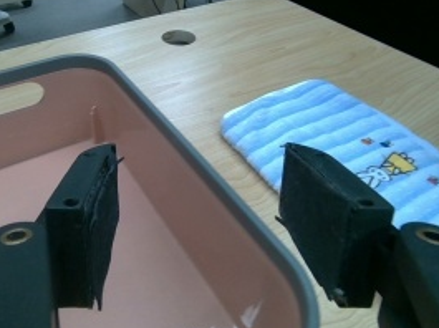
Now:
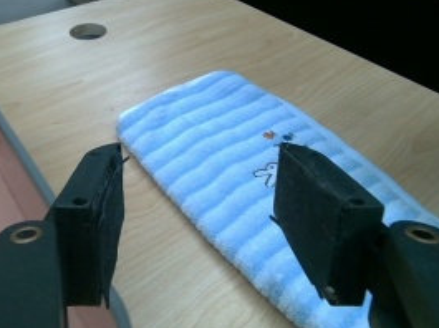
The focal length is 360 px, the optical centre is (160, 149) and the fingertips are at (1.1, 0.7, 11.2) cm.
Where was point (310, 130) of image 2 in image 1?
[406, 139]
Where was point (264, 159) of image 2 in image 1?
[364, 163]
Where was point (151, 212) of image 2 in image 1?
[260, 203]
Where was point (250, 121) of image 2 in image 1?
[347, 127]
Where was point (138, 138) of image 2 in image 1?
[243, 136]
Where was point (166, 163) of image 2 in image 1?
[271, 160]
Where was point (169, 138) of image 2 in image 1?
[272, 138]
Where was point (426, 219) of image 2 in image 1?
out of view
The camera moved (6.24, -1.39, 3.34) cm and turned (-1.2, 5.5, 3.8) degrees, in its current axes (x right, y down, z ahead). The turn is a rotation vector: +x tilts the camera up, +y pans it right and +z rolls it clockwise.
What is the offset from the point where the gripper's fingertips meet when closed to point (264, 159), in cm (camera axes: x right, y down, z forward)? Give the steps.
Same point in image 1: (364, 163)
Lens distortion: small
Without the rotation = (364, 163) rotated by (1.2, -5.5, -3.8) degrees = (321, 143)
Shift in x = 321 - 264 = 57 px
Pixels from centre = 321 - 160 = 161 px
Depth = (focal length * move right - pixels from centre * move ahead) / shift = (360 * 6.24 - 161 * 3.34) / 57 = (2246.4 - 537.74) / 57 = 1708.66 / 57 = 30.0 cm
Right of the camera = (x - centre x) * depth / focal length = (264 - 160) * 30.0 / 360 = 8.7 cm
Down from the camera = (y - centre y) * depth / focal length = (159 - 149) * 30.0 / 360 = 0.8 cm
Offset = (right, down, depth) - fingertips = (8.7, 0.8, 30.0) - (1.1, 0.7, 11.2) = (7.6, 0.1, 18.8) cm
Would the fingertips close on that exact spot? no
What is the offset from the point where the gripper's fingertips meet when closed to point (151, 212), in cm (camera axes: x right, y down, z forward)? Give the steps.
Same point in image 1: (260, 203)
Lens distortion: small
Without the rotation = (260, 203) rotated by (1.2, -5.5, -3.8) degrees = (226, 189)
Shift in x = 226 - 151 = 75 px
Pixels from centre = 226 - 160 = 66 px
Depth = (focal length * move right - pixels from centre * move ahead) / shift = (360 * 6.24 - 66 * 3.34) / 75 = (2246.4 - 220.44) / 75 = 2025.96 / 75 = 27.0 cm
Right of the camera = (x - centre x) * depth / focal length = (151 - 160) * 27.0 / 360 = -0.7 cm
Down from the camera = (y - centre y) * depth / focal length = (212 - 149) * 27.0 / 360 = 4.7 cm
Offset = (right, down, depth) - fingertips = (-0.7, 4.7, 27.0) - (1.1, 0.7, 11.2) = (-1.8, 4.0, 15.8) cm
Would the fingertips close on that exact spot? no
